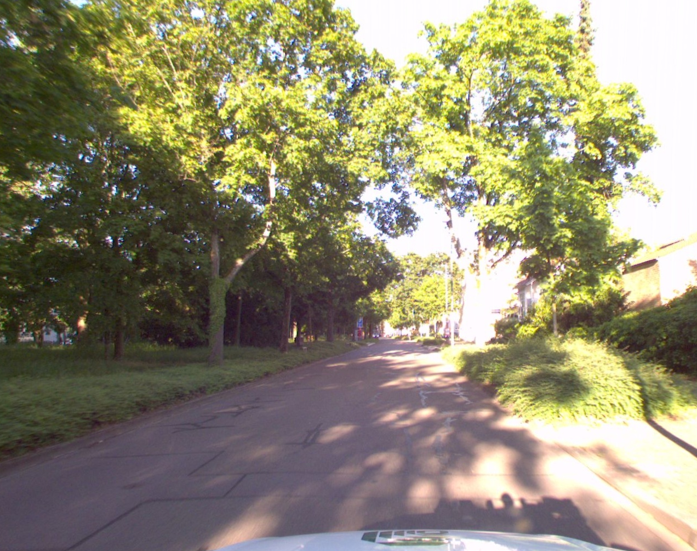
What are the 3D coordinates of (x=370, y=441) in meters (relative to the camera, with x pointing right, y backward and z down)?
(0.34, -7.40, 2.34)

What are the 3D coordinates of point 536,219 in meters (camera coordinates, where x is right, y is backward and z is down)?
(4.42, -12.13, -1.27)

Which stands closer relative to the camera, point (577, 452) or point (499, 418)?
point (577, 452)

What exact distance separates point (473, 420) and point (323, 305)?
44.3m

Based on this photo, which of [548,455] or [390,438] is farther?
[390,438]

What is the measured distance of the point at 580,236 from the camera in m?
12.9

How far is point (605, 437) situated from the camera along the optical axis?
6836 millimetres

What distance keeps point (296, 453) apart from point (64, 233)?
18491 millimetres

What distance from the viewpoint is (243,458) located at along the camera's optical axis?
6730 millimetres

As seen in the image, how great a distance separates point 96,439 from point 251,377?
30.5 ft

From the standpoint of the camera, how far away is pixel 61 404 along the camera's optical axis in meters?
8.47

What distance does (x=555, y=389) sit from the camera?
848 cm

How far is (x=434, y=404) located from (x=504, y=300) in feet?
222

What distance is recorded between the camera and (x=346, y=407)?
1094cm

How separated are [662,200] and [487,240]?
7744 mm

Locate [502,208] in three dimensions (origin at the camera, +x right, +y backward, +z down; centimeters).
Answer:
(415, -1398, -175)

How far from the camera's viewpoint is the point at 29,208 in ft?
53.3

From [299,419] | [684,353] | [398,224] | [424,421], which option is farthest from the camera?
[398,224]

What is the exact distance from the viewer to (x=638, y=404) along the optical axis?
7.88 meters

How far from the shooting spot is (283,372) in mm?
22085

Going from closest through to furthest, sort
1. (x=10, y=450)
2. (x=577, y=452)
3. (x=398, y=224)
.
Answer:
(x=577, y=452) < (x=10, y=450) < (x=398, y=224)

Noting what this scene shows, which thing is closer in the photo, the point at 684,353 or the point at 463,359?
the point at 684,353

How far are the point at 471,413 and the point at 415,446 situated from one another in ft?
10.0
